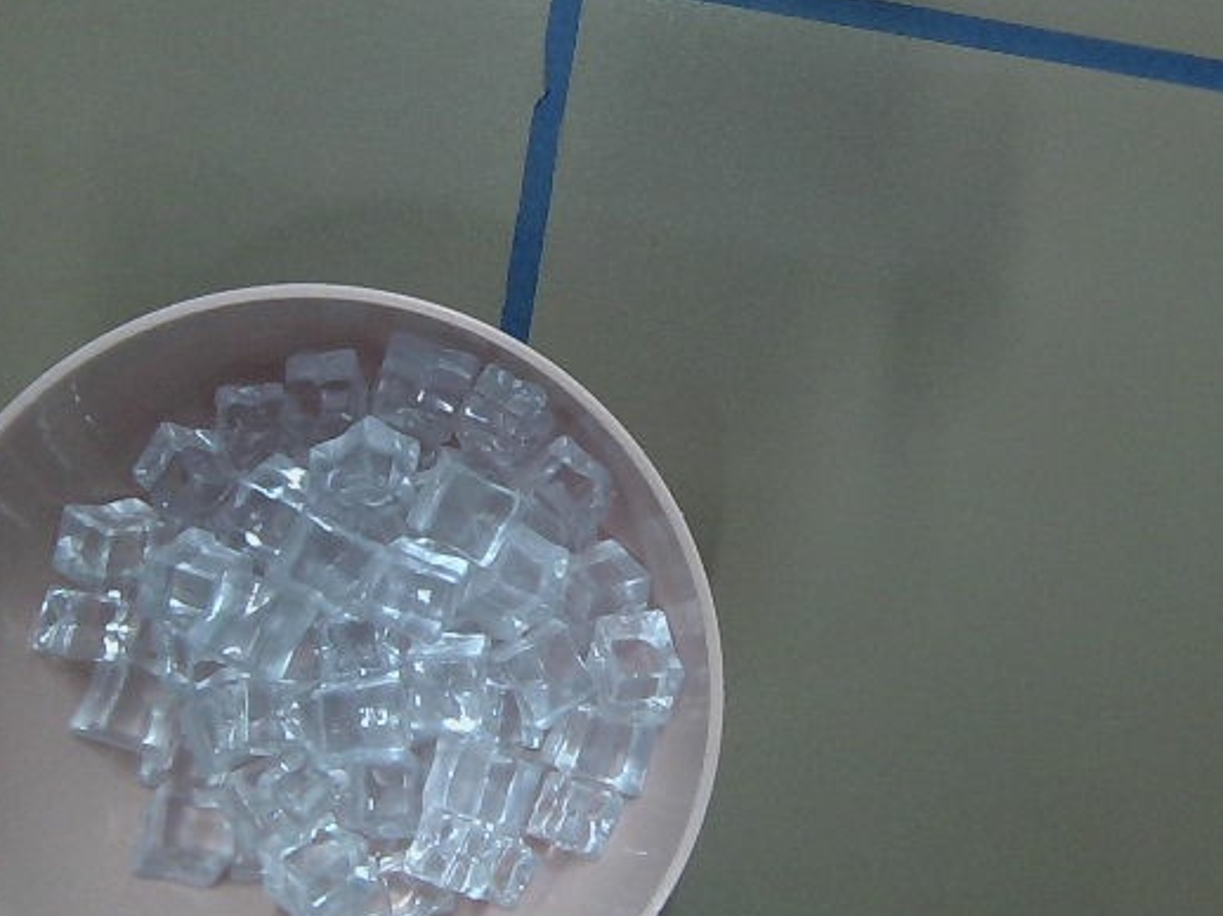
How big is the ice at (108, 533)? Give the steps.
Physical size ≈ 2.5 cm
Opposite edges: (96, 589), (115, 502)
Size in the image = √((115 − 96)² + (589 − 502)²) = 89 px
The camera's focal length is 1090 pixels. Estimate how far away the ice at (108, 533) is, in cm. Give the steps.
Depth = focal length × physical size / size in the image = 1090 × 2.5 / 89 = 30.6 cm
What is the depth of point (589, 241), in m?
0.363
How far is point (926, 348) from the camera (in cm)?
36.9
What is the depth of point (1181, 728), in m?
0.377
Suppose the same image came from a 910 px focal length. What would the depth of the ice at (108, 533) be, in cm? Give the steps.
Depth = focal length × physical size / size in the image = 910 × 2.5 / 89 = 25.6 cm
